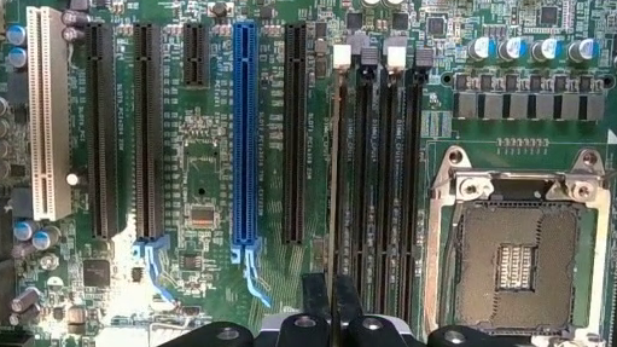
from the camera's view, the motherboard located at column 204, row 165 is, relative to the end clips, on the left.
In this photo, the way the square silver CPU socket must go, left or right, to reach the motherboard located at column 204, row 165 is left.
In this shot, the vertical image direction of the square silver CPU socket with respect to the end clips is down.
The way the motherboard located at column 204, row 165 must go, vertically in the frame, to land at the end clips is up.
